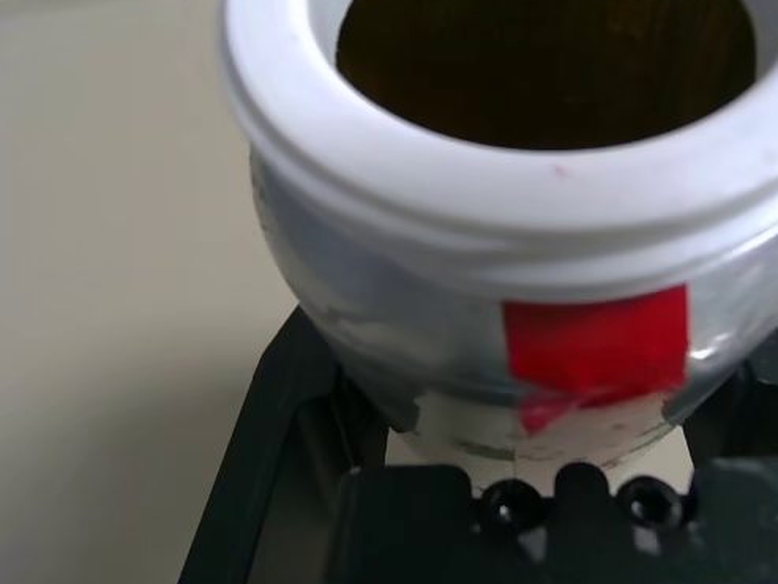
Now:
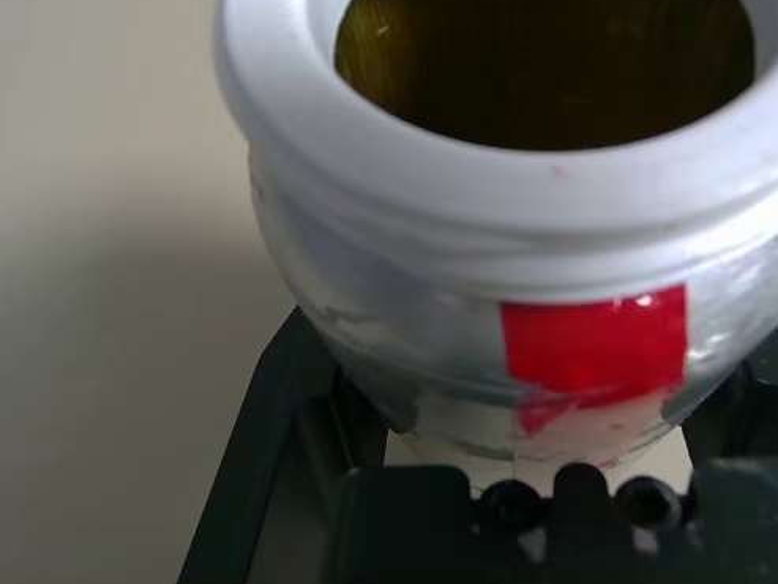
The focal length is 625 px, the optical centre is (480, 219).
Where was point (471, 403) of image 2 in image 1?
on the gripper
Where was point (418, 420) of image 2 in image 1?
on the gripper
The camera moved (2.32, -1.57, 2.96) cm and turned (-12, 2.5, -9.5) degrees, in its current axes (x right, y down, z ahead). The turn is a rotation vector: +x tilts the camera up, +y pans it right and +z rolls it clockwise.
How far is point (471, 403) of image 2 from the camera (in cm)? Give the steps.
Match in image 1: it moves with the camera, so can't triangulate
Estimated depth ~ 6.2 cm
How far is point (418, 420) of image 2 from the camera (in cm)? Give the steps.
Match in image 1: it moves with the camera, so can't triangulate
Estimated depth ~ 7.5 cm
